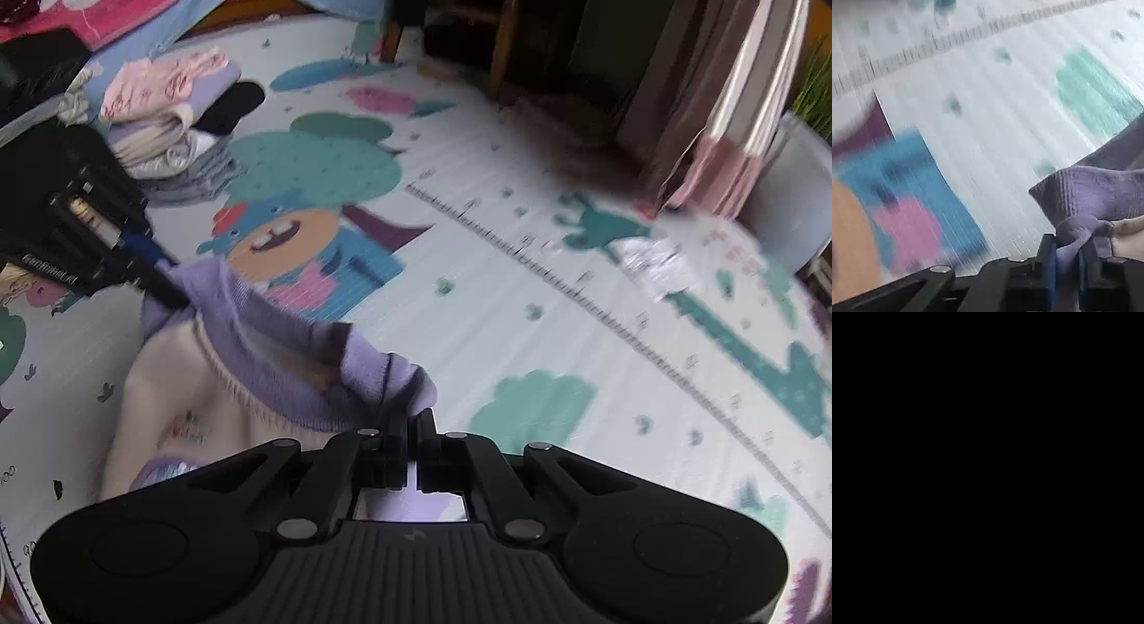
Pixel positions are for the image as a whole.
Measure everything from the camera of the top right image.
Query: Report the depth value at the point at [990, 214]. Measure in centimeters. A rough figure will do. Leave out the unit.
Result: 37
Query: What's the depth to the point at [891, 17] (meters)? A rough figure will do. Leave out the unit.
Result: 0.57
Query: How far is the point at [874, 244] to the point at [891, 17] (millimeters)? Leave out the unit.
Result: 402
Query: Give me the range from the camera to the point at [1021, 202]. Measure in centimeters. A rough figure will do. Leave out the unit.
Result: 37
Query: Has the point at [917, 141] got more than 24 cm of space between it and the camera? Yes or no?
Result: yes
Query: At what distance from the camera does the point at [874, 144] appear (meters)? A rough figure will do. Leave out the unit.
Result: 0.42
